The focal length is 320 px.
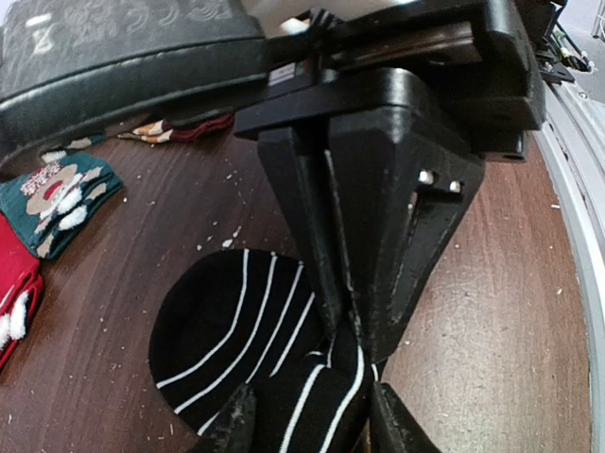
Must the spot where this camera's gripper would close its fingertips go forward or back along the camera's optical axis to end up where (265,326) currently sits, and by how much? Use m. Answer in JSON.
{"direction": "forward", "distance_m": 0.032}

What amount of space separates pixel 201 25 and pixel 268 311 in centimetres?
11.1

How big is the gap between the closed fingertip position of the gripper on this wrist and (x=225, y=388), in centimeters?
4.0

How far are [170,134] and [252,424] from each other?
0.684ft

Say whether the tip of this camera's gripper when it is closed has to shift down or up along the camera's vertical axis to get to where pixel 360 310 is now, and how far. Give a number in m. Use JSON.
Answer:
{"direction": "up", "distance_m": 0.030}

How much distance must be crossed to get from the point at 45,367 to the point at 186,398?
3.79 inches

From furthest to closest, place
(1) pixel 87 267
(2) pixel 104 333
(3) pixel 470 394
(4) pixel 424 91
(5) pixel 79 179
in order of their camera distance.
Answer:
(5) pixel 79 179, (1) pixel 87 267, (2) pixel 104 333, (3) pixel 470 394, (4) pixel 424 91

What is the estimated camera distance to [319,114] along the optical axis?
0.077 metres

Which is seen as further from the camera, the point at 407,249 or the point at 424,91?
the point at 407,249

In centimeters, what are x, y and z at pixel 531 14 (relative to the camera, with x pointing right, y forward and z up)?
(24.4, 23.3, 24.4)

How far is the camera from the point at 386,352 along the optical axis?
10.3cm

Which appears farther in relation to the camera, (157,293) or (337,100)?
(157,293)

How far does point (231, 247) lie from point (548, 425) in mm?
169

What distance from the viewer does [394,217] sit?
2.87 inches

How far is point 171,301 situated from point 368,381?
0.097 m

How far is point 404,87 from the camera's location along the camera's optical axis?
6.0cm

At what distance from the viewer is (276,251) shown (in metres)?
0.153

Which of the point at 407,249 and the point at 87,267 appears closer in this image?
the point at 407,249

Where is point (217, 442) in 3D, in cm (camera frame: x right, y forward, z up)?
(-2.1, 6.1, -4.8)

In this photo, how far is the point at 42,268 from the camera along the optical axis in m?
0.162

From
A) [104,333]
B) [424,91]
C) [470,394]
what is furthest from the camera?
[104,333]

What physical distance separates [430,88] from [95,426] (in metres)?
0.182

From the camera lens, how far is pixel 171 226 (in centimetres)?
16.9

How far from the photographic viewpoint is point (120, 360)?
125 mm

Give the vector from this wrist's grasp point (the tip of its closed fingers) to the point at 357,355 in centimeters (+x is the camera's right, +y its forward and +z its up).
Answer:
(1.4, 0.0, 1.5)

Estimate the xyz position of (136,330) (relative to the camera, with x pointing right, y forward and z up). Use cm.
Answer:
(-8.4, 13.4, -4.6)

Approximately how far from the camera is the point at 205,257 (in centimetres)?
15.0
